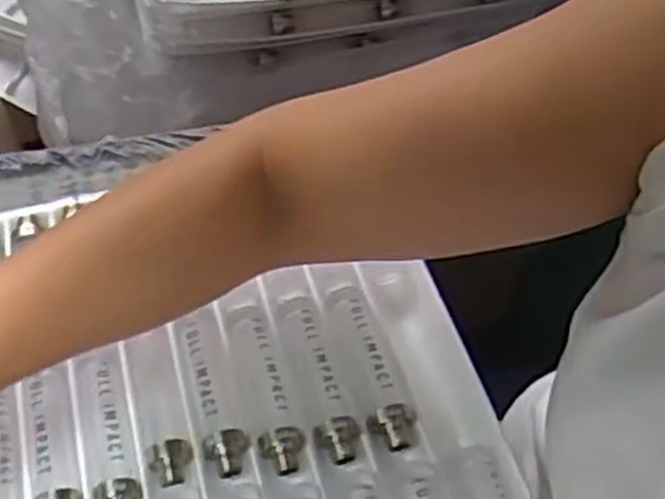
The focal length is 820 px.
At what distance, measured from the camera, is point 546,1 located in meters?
0.651

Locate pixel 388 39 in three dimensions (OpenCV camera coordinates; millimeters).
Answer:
(42, -162, 631)

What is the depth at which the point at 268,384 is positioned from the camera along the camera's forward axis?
41.6 cm

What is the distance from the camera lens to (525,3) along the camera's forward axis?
25.27 inches

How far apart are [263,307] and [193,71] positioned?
233mm

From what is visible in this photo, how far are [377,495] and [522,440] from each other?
11.8cm

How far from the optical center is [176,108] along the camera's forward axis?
60.8 cm

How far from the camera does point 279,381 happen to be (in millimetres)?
417

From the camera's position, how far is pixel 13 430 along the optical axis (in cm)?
39.0

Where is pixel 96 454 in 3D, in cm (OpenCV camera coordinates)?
(-11.2, 9.7, 39.0)

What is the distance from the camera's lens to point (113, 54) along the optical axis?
1.933ft

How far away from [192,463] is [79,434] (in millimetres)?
56

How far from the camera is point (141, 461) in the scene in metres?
0.396

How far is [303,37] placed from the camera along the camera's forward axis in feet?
2.024

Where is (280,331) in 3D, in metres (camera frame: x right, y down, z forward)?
(-0.029, 0.042, 0.439)

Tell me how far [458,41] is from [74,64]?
296 mm
